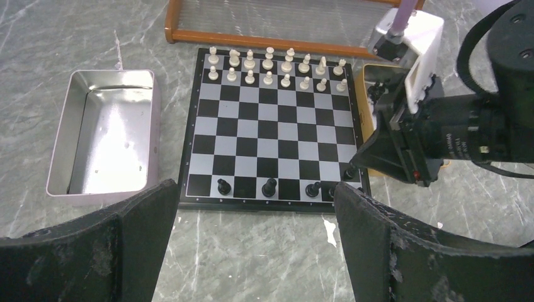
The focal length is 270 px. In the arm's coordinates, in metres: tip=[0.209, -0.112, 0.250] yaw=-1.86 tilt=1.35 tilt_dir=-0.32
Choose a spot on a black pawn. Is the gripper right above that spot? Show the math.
Black pawn: at (269, 187)
Going straight down, the gripper lands at: (236, 244)
Gap right in the picture ≈ 0.038 m
Gap up in the picture ≈ 0.071 m
Picture right, in the arm's axes = (cos(yaw), sin(yaw)) = (cos(-1.86), sin(-1.86)) = (-0.285, -0.958)
Picture up, in the arm's axes = (-sin(yaw), cos(yaw)) = (0.958, -0.285)
Move = gap right · picture right + gap up · picture up = 0.038 · (-0.285, -0.958) + 0.071 · (0.958, -0.285) = (0.057, -0.057) m
Goal = tip + move = (0.209, -0.112) + (0.057, -0.057) = (0.266, -0.169) m
Length of the move = √(0.057² + (-0.057)²) = 0.081 m
Lined up (within 0.02 m)? 0.081 ≥ 0.02, so no
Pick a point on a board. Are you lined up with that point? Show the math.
Board: at (269, 131)
Going straight down, the gripper lands at: (236, 244)
Gap right in the picture ≈ 0.040 m
Gap up in the picture ≈ 0.167 m
Picture right, in the arm's axes = (cos(yaw), sin(yaw)) = (cos(-1.86), sin(-1.86)) = (-0.285, -0.958)
Picture up, in the arm's axes = (-sin(yaw), cos(yaw)) = (0.958, -0.285)
Move = gap right · picture right + gap up · picture up = 0.040 · (-0.285, -0.958) + 0.167 · (0.958, -0.285) = (0.149, -0.086) m
Goal = tip + move = (0.209, -0.112) + (0.149, -0.086) = (0.358, -0.198) m
Length of the move = √(0.149² + (-0.086)²) = 0.172 m
Lined up (within 0.02 m)? 0.172 ≥ 0.02, so no
